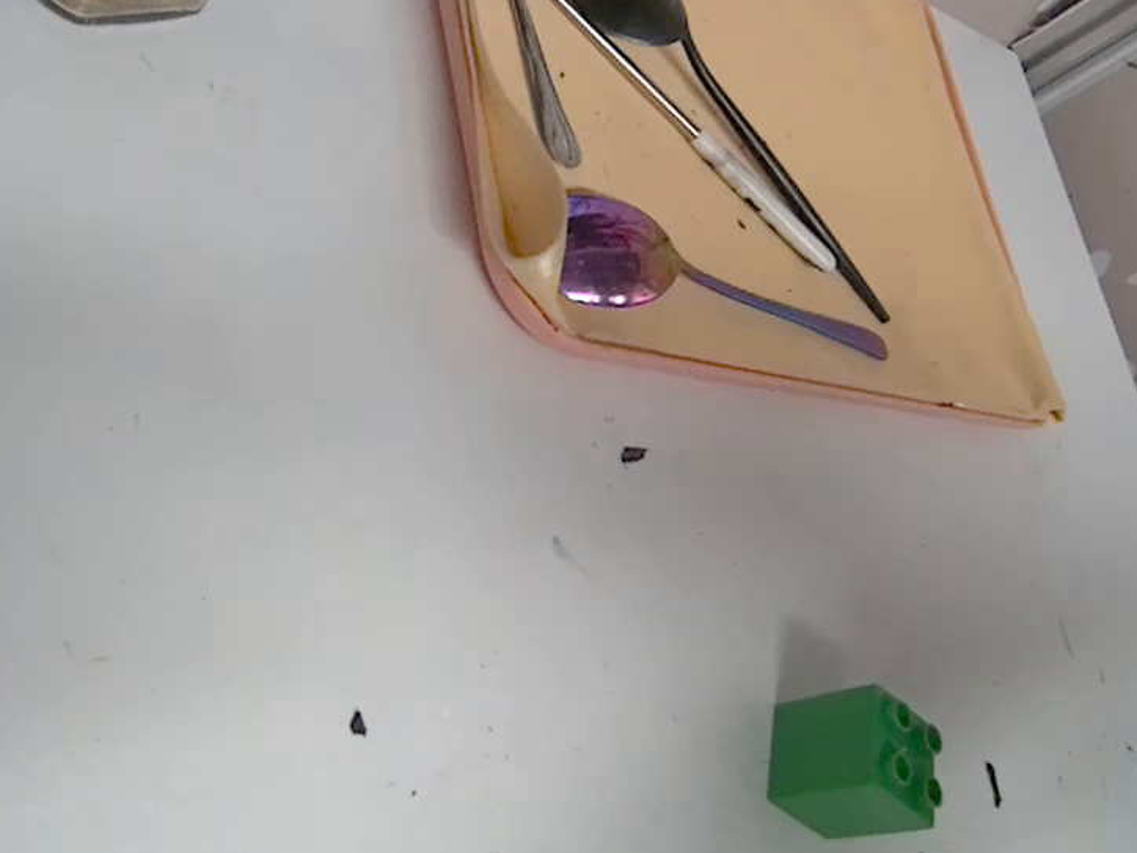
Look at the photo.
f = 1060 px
For my lab report, what is the width of the green brick located at column 858, row 745? Report lengths in inches. Don't use digits.
two inches
